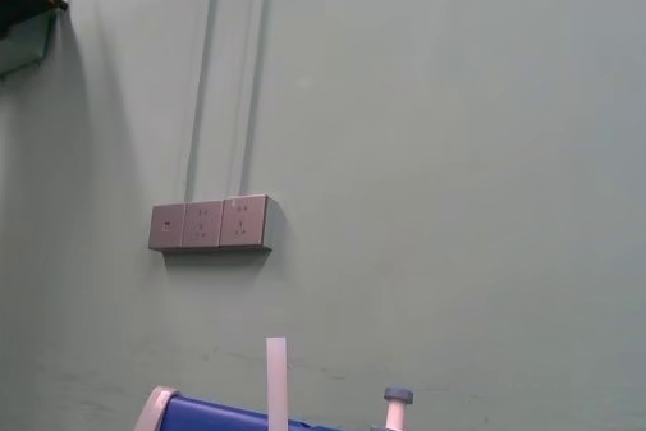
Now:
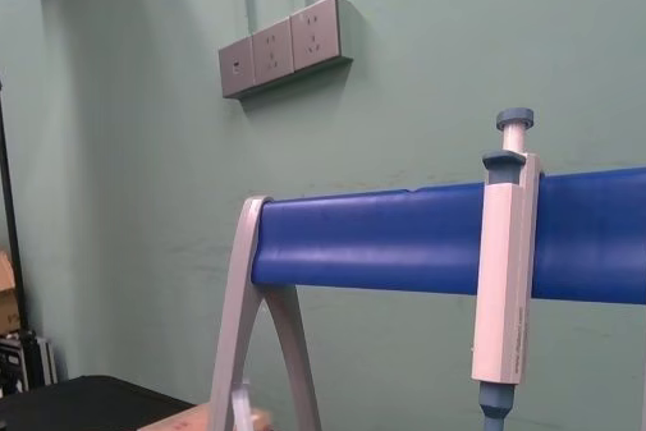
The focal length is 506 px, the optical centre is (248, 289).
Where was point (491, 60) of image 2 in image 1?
[385, 285]
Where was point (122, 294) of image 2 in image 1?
out of view
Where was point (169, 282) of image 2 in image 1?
[49, 410]
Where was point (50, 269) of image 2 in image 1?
out of view
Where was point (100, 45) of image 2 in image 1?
[39, 164]
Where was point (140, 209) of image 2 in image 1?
[37, 327]
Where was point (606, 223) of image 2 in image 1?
out of view
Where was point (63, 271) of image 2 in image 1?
out of view
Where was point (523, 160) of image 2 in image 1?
out of view
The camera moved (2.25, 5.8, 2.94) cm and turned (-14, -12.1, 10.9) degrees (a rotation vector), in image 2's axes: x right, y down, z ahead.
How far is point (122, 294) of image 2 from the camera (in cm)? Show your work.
Match in image 1: out of view, so can't triangulate
Depth: about 138.4 cm
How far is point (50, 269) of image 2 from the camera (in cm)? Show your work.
Match in image 1: out of view, so can't triangulate
Depth: about 172.2 cm
